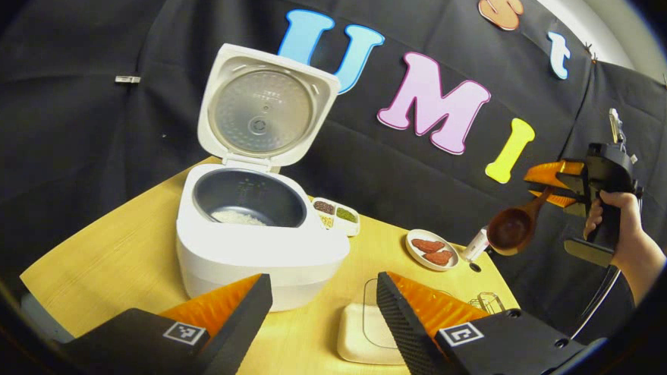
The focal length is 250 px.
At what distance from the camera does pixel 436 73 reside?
0.68 m

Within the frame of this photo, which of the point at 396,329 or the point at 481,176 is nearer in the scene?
the point at 396,329

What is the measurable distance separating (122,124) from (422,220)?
1226 mm

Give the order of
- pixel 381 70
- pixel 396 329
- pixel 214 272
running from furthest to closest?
1. pixel 381 70
2. pixel 214 272
3. pixel 396 329

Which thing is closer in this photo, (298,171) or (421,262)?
(421,262)

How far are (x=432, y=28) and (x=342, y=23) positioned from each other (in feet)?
1.04

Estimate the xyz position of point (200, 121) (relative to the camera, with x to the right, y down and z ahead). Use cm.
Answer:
(-24.3, -13.4, 38.0)

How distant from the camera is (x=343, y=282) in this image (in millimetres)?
490

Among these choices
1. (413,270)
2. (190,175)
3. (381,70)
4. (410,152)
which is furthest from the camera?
(410,152)

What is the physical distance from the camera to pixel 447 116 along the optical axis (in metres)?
0.74

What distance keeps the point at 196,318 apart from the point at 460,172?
928 millimetres

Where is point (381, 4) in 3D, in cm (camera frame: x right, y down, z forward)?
(17.5, -69.0, 58.0)

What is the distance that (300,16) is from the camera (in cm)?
60.8

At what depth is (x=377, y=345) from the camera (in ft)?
1.07

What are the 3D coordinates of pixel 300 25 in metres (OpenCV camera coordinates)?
(-0.101, -0.600, 0.624)

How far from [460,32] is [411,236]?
2.739 feet

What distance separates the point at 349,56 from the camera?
26.46 inches

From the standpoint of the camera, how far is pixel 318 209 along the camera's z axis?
0.71 metres

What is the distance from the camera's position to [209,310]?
0.310ft

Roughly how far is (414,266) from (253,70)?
671 millimetres

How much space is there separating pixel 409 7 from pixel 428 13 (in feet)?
0.23

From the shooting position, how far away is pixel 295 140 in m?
0.49

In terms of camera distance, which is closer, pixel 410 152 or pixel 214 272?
pixel 214 272
